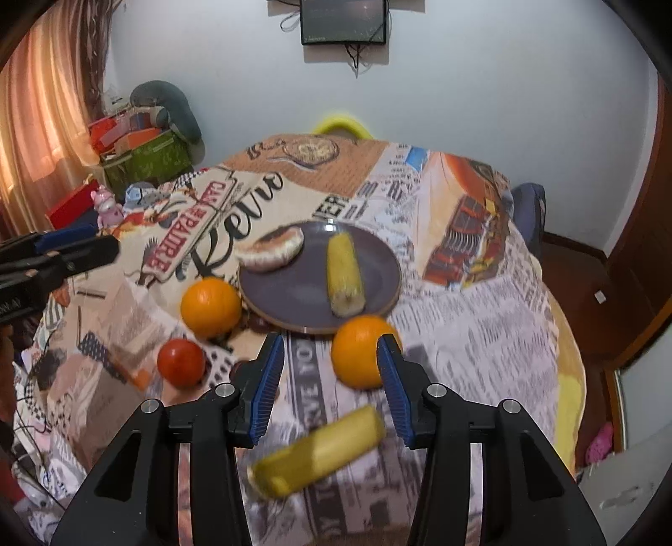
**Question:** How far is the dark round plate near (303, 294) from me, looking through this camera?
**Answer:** 29.4 cm.

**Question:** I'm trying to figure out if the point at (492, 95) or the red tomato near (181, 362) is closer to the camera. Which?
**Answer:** The red tomato near (181, 362).

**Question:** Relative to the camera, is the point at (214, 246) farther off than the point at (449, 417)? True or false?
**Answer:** True.

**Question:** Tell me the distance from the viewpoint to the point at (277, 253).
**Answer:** 30.9 cm.

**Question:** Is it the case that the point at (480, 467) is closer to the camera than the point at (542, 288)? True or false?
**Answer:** True.

